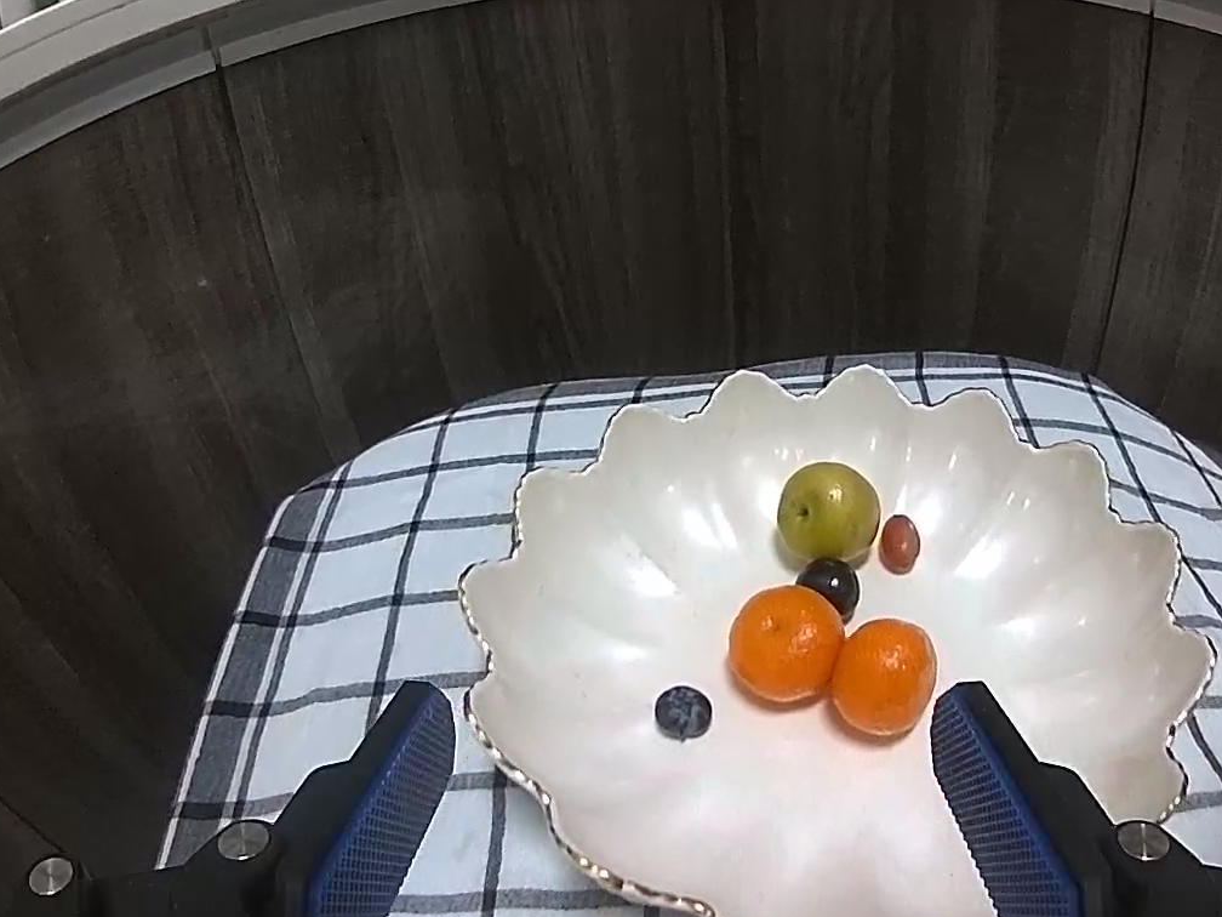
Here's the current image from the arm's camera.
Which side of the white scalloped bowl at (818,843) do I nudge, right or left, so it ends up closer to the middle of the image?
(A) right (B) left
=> A
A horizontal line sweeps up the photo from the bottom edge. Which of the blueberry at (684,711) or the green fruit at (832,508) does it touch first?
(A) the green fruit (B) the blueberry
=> B
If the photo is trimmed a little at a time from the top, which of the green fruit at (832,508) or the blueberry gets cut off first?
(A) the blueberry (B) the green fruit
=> B
